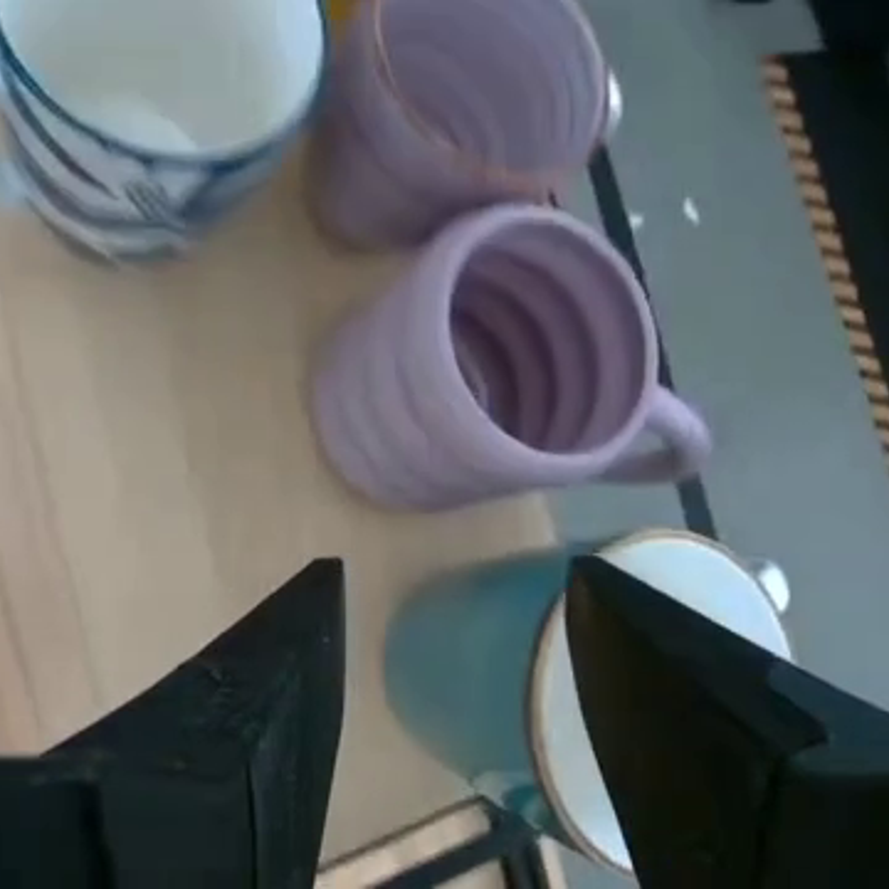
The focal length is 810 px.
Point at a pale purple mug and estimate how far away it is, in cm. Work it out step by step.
Pixel: (480, 349)
Edges: (314, 375), (655, 335)
Size in the image = sqrt((655 - 314)**2 + (375 - 335)**2) = 343 px
Real size ~ 11.9 cm
Distance = focal length * real size / size in the image = 810 * 11.9 / 343 = 28.1 cm
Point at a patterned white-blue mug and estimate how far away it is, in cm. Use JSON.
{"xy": [151, 90], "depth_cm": 19.4}
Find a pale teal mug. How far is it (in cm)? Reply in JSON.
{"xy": [480, 682], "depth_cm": 23.8}
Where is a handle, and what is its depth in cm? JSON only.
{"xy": [667, 465], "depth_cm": 27.5}
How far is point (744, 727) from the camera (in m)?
0.063
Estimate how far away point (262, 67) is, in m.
0.208
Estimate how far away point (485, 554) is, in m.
0.340
